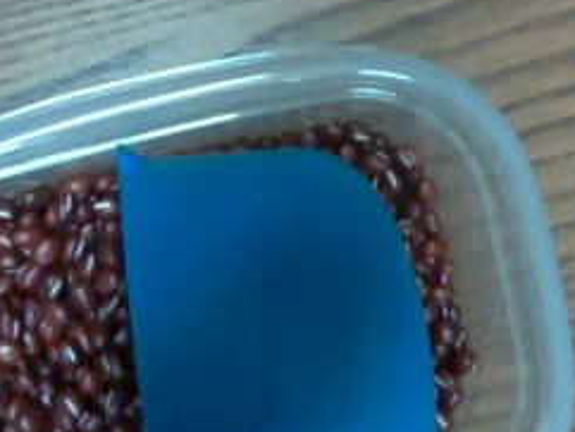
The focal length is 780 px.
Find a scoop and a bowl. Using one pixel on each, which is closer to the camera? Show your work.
Scoop: at (275, 289), depth ~ 12.1 cm
Bowl: at (263, 91), depth ~ 16.5 cm
Compare the depths: 12.1 < 16.5
Closer: scoop
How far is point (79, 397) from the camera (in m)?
0.183
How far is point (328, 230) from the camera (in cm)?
12.6
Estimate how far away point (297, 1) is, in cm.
23.1
